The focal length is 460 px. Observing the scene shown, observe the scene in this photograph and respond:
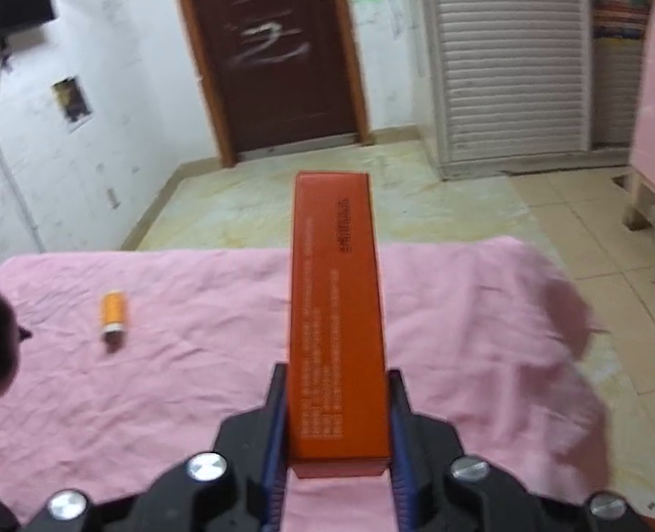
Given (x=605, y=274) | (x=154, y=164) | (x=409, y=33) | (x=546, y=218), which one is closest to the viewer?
(x=605, y=274)

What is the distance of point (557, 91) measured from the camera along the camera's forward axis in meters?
1.78

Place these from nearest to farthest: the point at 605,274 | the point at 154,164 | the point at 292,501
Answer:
1. the point at 292,501
2. the point at 605,274
3. the point at 154,164

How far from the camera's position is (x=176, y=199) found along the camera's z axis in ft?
8.11

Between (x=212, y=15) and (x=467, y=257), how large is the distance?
248.9cm

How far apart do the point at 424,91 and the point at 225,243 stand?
3.791 feet

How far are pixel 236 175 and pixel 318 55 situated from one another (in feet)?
2.72

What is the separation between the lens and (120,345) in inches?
12.50

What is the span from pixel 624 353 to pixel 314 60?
2.11 metres

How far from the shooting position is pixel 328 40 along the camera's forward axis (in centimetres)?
230.8

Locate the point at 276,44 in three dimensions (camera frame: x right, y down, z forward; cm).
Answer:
(-28.7, -123.7, 233.7)

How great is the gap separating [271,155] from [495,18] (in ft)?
5.10

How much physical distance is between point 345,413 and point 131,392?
0.748 ft

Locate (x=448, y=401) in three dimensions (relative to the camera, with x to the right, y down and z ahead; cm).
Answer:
(6.2, 7.0, 22.4)

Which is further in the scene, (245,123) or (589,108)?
(245,123)

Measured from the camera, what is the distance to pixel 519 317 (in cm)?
25.7

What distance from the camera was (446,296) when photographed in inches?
11.07

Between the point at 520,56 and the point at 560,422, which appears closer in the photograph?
the point at 560,422

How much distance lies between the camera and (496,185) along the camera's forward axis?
6.452ft

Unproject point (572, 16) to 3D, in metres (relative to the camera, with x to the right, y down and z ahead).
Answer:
(1.060, -1.094, 1.572)

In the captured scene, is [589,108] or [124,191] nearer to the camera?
[589,108]

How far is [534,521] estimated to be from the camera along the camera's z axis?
0.06 meters

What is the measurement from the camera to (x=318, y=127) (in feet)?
8.59
